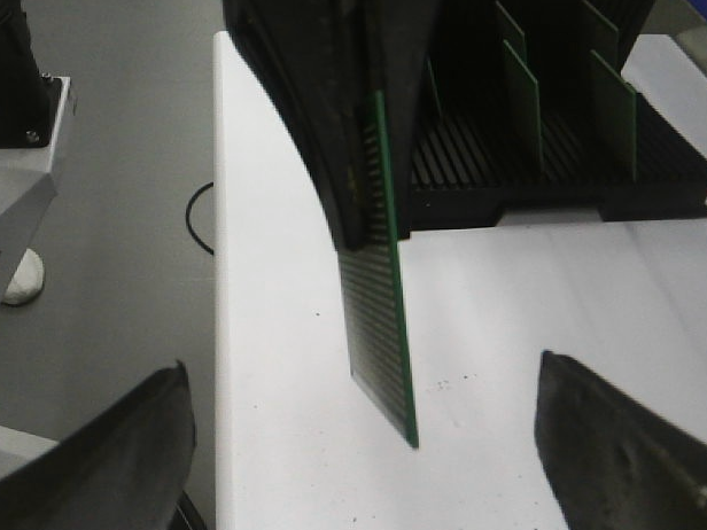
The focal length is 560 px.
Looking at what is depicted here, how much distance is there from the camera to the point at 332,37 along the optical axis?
0.125 meters

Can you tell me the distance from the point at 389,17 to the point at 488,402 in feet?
0.831

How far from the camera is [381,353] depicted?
148 millimetres

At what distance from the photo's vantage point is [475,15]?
453mm

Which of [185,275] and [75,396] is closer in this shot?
[75,396]

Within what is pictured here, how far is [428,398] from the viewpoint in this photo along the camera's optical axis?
0.327 m

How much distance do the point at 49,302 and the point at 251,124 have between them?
2.994ft

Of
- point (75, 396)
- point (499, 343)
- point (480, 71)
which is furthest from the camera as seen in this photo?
point (75, 396)

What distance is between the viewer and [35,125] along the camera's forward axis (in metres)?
0.412

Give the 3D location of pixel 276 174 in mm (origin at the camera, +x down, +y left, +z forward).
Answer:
(-68, 58, 424)

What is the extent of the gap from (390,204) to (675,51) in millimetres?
615

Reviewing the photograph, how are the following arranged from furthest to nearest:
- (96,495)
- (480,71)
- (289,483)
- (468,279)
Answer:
(480,71), (468,279), (289,483), (96,495)

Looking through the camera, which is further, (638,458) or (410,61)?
(410,61)

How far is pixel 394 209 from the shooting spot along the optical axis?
0.131 m

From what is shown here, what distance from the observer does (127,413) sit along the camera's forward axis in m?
0.093

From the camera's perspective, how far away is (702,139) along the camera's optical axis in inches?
20.07

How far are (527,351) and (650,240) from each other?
0.499 feet

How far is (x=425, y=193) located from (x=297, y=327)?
127 mm

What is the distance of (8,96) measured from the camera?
1.271 ft

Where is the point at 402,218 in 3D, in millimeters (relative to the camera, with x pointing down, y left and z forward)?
(-11, -12, 137)

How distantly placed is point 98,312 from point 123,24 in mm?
1055

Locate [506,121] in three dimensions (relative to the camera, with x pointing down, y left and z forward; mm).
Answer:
(-113, -120, 443)

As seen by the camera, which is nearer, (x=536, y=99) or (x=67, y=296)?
(x=536, y=99)
